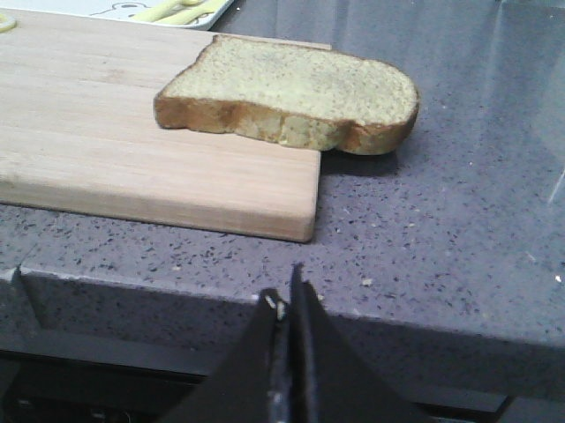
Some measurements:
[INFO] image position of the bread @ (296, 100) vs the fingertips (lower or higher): higher
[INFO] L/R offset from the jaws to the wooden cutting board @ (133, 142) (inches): left by 3.2
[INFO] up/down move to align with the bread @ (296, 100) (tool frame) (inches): up by 1.5
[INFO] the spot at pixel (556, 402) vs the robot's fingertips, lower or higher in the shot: lower
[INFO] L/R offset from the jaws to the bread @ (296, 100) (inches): right by 0.2
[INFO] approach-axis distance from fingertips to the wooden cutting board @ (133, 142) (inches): 5.0
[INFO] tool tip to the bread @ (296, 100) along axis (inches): 6.0
